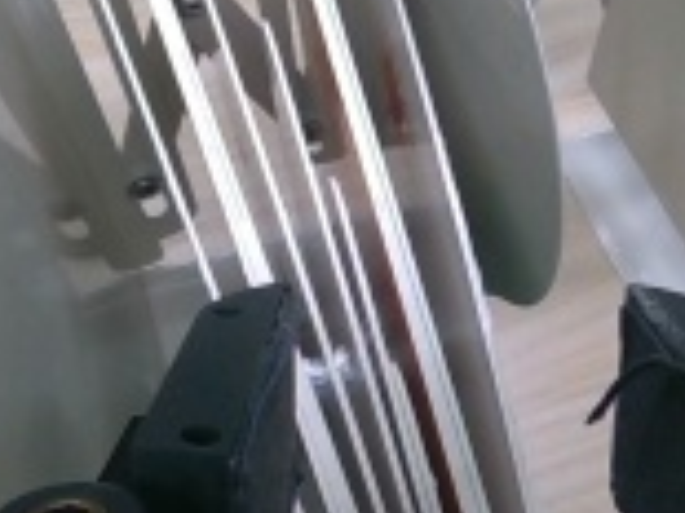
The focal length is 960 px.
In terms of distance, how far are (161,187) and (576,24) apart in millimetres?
160

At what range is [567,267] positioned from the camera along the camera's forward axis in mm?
285

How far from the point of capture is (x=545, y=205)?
5.85 inches

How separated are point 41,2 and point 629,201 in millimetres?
182

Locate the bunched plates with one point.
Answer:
(395, 338)

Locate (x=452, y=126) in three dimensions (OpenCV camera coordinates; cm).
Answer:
(2.0, -2.3, 17.5)

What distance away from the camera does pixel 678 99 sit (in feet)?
0.809

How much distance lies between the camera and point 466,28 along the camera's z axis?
0.515ft

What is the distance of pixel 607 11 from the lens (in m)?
0.271

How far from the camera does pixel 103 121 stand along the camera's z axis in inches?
9.21

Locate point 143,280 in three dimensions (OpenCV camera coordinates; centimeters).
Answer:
(-5.9, 0.8, 29.0)

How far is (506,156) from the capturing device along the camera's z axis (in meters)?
0.157

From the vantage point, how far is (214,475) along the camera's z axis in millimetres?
74

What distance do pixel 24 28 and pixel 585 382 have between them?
0.169 metres
